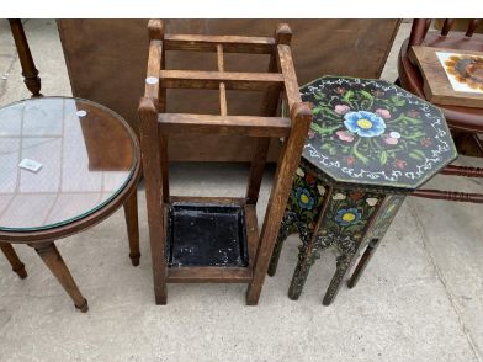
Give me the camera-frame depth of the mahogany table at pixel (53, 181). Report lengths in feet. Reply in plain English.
Along the camera's viewing axis, the mahogany table at pixel (53, 181) is 4.2 feet out.

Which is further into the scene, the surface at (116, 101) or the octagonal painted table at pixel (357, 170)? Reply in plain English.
Checking the surface at (116, 101) against the octagonal painted table at pixel (357, 170), the farther from the camera turns out to be the surface at (116, 101).

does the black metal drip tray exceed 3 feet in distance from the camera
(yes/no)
Yes.

